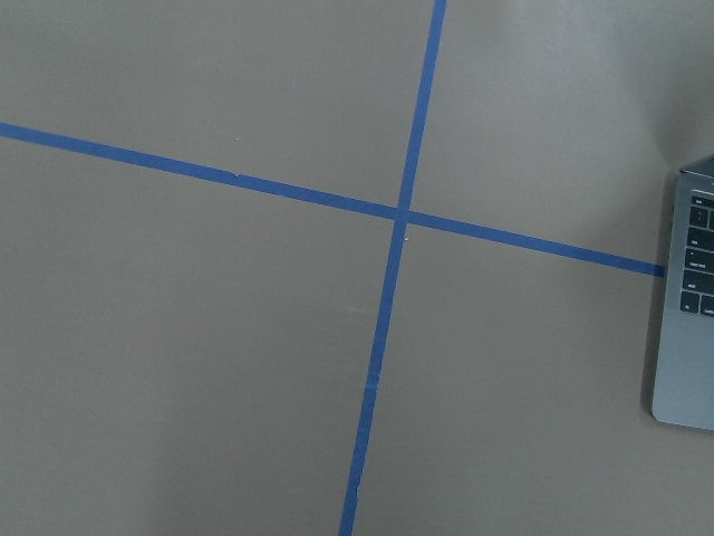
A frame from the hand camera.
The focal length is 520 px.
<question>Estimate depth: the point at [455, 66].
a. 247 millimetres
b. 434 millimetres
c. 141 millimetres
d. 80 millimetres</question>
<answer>b</answer>
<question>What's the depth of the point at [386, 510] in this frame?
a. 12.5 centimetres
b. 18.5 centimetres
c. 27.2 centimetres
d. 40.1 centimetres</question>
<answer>d</answer>
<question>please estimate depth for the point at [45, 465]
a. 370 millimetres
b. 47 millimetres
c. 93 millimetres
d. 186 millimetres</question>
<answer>a</answer>
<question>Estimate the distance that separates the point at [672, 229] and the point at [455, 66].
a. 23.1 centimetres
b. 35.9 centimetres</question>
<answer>a</answer>
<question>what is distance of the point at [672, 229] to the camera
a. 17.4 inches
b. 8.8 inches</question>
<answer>a</answer>
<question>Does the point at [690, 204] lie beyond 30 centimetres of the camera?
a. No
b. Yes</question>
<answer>b</answer>
